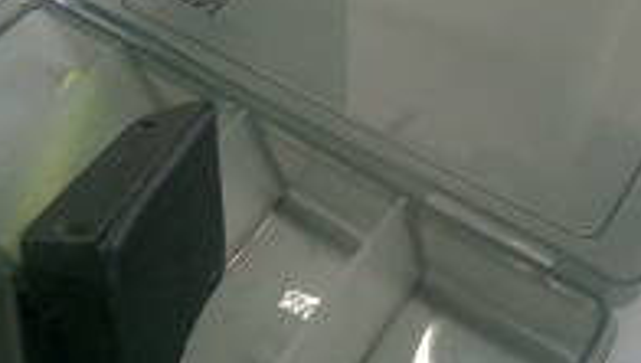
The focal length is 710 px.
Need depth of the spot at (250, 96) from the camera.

18.9 centimeters

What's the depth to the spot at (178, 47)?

22.5 centimeters

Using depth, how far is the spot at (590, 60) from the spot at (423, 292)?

8.8 centimeters

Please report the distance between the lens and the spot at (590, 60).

20.7 centimeters

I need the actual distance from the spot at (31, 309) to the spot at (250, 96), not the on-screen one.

12.3 centimeters

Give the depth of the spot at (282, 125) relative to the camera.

18.1 centimeters

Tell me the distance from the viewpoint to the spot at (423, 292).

18.8 centimeters

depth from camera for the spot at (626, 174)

17.8 centimeters

